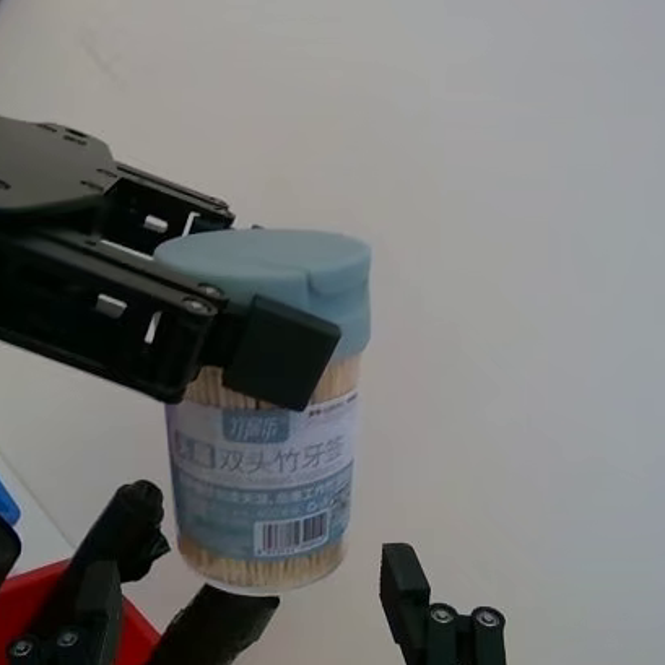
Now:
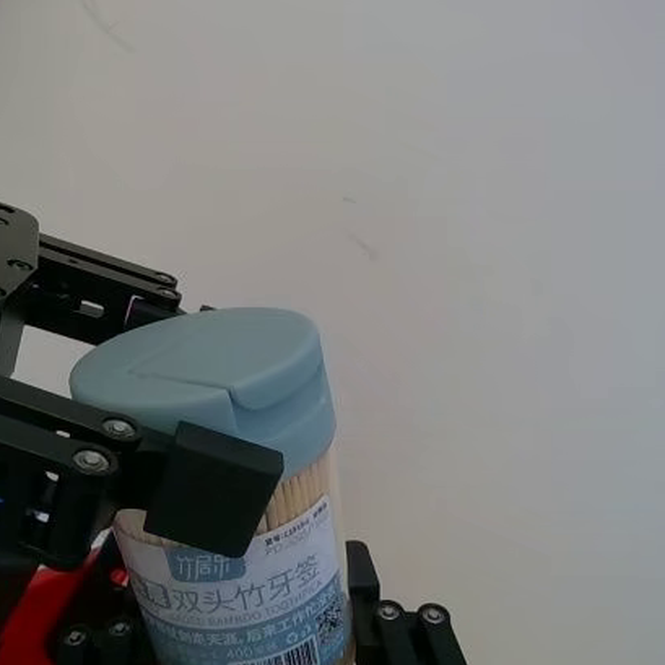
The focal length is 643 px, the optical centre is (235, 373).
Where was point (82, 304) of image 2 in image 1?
moved
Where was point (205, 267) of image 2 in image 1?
hidden
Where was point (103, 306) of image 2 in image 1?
moved
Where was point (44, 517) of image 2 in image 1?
moved
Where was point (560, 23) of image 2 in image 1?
[521, 87]
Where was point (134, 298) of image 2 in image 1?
moved
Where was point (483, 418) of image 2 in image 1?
[441, 448]
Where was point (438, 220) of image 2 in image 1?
[406, 260]
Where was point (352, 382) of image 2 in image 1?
hidden
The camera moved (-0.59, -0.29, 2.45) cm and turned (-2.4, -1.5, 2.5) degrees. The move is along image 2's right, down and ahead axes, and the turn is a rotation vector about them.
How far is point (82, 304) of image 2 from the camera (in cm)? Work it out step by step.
Match in image 1: it moved, so can't triangulate
Depth by eye ≈ 16.6 cm
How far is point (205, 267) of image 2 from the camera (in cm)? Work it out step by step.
Match in image 1: hidden, so can't triangulate
Depth by eye ≈ 56.2 cm
